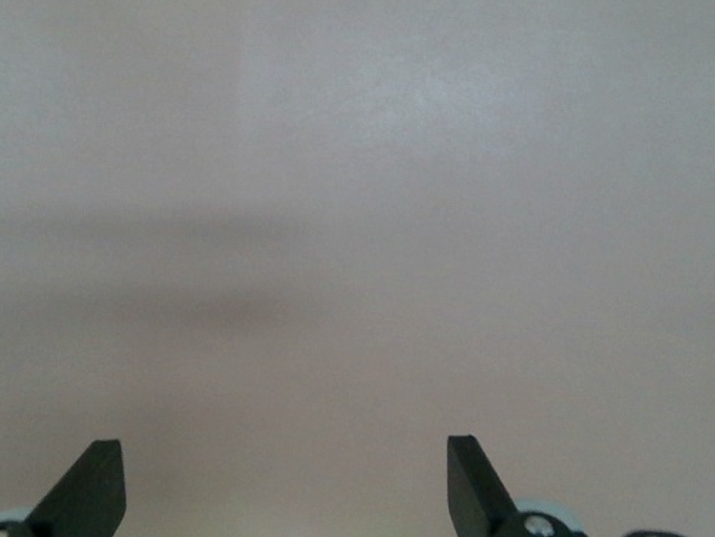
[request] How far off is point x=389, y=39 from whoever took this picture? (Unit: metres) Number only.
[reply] 0.592
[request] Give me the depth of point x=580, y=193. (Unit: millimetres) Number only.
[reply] 646
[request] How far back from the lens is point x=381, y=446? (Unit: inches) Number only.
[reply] 27.6
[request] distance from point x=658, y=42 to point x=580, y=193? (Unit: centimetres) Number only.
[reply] 18.2
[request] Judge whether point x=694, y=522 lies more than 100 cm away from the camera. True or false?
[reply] False.
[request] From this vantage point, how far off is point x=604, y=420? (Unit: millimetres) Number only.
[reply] 713
